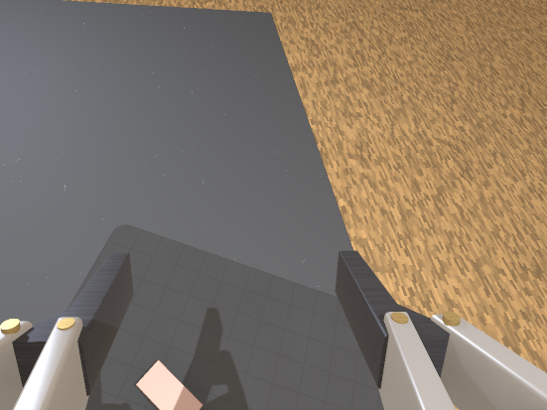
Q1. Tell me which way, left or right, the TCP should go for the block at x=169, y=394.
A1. I'm going with left.

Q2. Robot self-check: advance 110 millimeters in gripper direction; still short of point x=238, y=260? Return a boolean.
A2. true

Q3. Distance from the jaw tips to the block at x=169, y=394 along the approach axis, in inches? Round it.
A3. Around 4 inches to go.

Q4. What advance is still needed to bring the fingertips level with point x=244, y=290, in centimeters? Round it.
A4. 20 centimeters along the approach axis.

